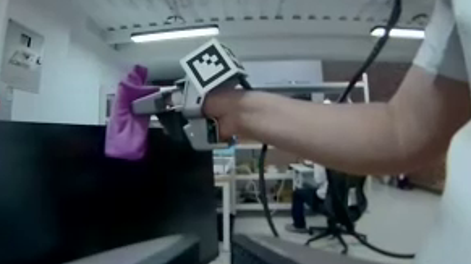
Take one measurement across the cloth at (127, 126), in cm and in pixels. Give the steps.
Real size: about 16.0 cm
Endpoints: (122, 160), (139, 66)
Size in the image = sqrt((139 - 122)^2 + (160 - 66)^2) = 96 px
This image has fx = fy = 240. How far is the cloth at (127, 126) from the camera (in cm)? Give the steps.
Depth = focal length * real size / size in the image = 240 * 16.0 / 96 = 40.0 cm
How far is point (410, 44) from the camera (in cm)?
336.3
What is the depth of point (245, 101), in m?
0.343
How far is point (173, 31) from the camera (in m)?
2.804
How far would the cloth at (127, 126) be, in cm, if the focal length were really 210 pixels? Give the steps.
Depth = focal length * real size / size in the image = 210 * 16.0 / 96 = 35.0 cm
